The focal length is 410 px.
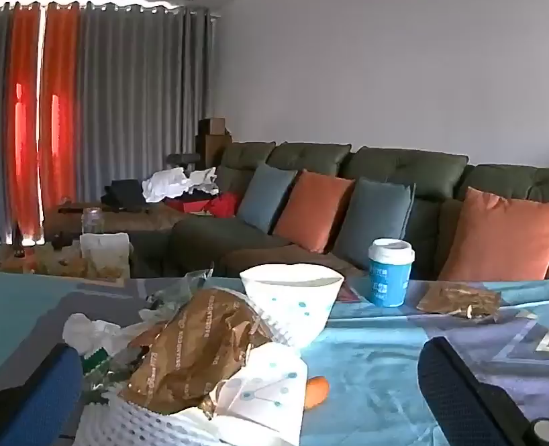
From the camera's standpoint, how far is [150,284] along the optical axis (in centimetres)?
53.0

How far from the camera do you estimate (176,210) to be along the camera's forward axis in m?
2.893

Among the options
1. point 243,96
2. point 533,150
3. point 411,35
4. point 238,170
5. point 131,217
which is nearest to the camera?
point 533,150

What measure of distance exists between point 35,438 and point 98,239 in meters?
1.250

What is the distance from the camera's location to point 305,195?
2.221 metres

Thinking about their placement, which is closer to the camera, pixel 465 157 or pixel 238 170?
pixel 465 157

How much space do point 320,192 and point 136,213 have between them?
133.2 cm

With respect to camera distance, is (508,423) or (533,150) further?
(533,150)

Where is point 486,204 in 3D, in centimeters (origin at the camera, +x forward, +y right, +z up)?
(136.1, 76.9, 7.1)

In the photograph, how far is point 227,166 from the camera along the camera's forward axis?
132.61 inches

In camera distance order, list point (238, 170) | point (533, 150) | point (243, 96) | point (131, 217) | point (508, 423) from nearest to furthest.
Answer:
point (508, 423), point (533, 150), point (131, 217), point (238, 170), point (243, 96)

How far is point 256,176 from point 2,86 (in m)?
2.575

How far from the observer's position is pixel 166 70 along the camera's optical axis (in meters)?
3.898

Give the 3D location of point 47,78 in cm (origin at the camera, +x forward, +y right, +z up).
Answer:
(327.1, -208.7, 137.3)

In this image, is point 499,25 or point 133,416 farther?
point 499,25

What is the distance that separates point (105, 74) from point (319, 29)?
6.970 feet

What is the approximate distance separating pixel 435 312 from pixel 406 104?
6.404 ft

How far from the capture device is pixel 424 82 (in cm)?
205.8

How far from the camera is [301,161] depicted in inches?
101.54

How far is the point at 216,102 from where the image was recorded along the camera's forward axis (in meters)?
4.118

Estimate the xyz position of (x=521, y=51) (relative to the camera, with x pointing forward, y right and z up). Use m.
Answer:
(1.542, 1.145, 0.792)

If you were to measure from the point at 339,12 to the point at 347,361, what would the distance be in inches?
106.95

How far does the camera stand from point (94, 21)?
3.402m
